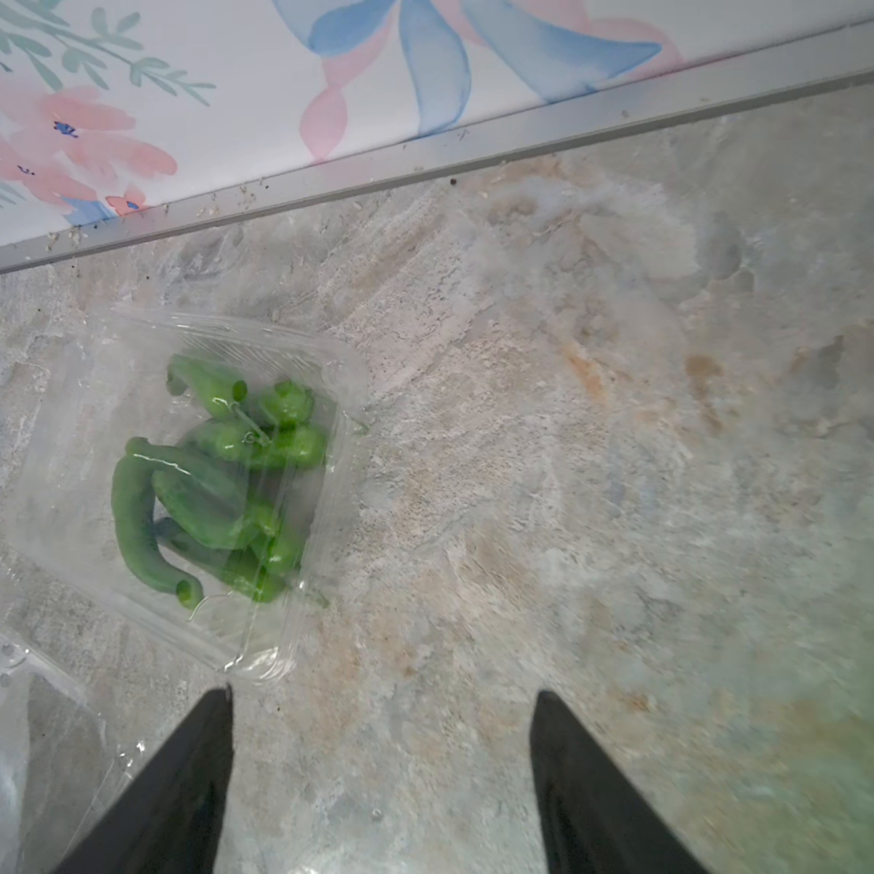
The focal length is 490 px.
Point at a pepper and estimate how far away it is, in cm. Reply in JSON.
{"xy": [130, 496], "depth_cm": 25.1}
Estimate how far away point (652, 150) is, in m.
0.22
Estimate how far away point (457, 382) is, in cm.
24.0
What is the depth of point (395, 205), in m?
0.27
